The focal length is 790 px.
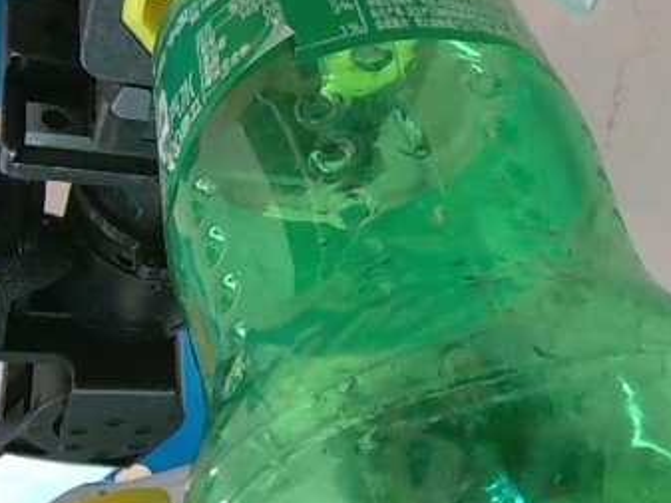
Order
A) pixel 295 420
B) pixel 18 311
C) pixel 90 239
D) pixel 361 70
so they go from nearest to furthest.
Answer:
pixel 295 420, pixel 361 70, pixel 90 239, pixel 18 311

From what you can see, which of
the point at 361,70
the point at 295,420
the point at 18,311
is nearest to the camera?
the point at 295,420

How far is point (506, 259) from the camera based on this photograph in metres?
0.07

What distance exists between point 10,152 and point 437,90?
13.2 centimetres

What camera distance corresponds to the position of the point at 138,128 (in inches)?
7.13

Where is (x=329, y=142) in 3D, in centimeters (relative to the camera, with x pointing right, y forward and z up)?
(0.0, 8.1, 1.1)

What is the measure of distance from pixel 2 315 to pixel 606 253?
249 mm

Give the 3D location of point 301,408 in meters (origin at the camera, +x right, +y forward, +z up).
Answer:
(-0.003, 0.065, -0.013)

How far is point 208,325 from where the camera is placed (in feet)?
0.27

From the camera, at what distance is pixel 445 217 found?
0.242ft

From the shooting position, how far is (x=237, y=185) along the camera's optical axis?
0.277ft

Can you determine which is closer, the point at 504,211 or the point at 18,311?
the point at 504,211

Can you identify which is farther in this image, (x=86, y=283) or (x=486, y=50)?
(x=86, y=283)

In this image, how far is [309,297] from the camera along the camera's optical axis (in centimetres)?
7.2

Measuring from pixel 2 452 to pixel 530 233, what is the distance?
305 mm

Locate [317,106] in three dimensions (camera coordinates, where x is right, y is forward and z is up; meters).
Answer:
(-0.002, 0.084, 0.015)

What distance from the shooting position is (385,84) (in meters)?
0.08

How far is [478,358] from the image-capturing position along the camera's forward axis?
0.202 feet

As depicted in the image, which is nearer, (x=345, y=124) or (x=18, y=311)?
(x=345, y=124)

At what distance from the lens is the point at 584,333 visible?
0.06 meters

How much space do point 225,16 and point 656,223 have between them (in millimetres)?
413

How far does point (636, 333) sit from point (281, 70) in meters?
0.05
